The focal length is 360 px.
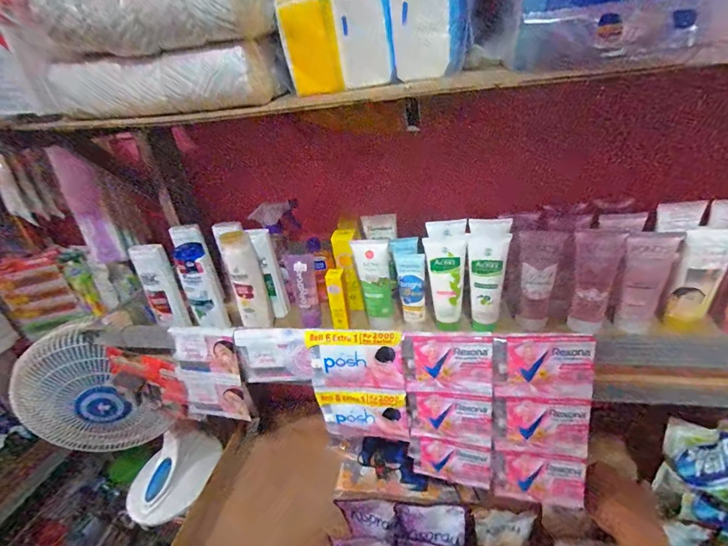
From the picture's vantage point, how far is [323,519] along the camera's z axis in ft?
2.463

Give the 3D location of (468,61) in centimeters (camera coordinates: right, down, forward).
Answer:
(11.6, -23.4, 39.3)

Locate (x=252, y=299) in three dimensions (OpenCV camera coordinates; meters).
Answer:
(-0.190, 0.045, 0.603)

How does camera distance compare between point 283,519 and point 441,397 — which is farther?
point 283,519

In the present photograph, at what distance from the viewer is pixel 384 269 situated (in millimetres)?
540

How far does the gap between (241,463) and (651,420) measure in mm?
846

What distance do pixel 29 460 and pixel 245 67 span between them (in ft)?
3.920

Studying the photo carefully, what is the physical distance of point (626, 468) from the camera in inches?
24.21

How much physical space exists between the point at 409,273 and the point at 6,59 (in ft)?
1.846

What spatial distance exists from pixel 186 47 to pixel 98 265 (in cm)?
58.5

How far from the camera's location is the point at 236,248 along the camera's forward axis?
545mm

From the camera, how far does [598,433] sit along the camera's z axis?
0.638 meters

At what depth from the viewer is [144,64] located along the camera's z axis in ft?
1.364

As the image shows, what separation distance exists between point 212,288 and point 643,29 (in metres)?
0.630

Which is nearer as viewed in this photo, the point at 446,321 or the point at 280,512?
the point at 446,321

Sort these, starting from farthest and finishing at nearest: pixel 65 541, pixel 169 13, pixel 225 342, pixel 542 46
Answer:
pixel 65 541
pixel 225 342
pixel 169 13
pixel 542 46

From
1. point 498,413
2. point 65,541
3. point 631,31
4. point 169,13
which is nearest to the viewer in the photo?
point 631,31

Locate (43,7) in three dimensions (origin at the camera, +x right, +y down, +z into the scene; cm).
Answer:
(-35.9, -29.7, 39.9)

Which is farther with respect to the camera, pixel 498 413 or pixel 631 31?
pixel 498 413

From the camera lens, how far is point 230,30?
1.196ft

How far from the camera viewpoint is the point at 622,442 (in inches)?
24.60

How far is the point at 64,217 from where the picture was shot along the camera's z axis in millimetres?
805

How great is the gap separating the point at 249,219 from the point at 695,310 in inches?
27.45
